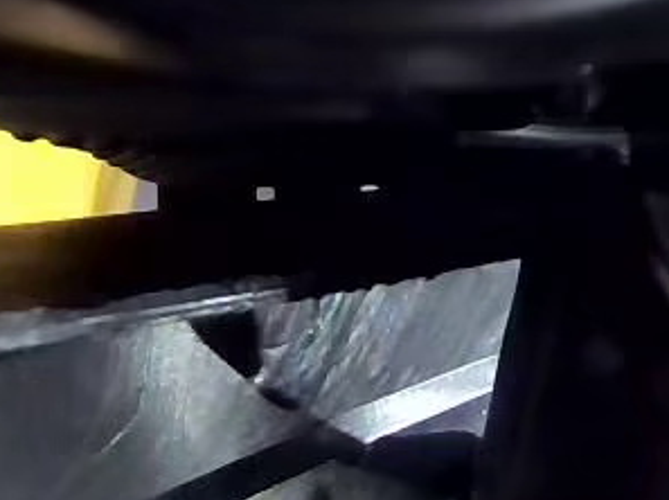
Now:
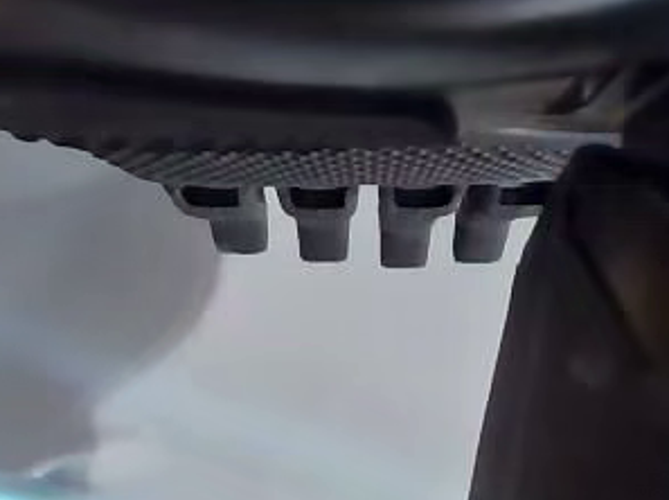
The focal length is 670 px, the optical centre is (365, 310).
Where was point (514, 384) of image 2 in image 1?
on the gripper
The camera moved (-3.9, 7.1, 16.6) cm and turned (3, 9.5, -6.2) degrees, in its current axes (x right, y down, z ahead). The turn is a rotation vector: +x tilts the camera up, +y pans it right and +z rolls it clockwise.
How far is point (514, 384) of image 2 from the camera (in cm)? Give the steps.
Same point in image 1: it moves with the camera, so can't triangulate
Estimated depth ≈ 6.8 cm
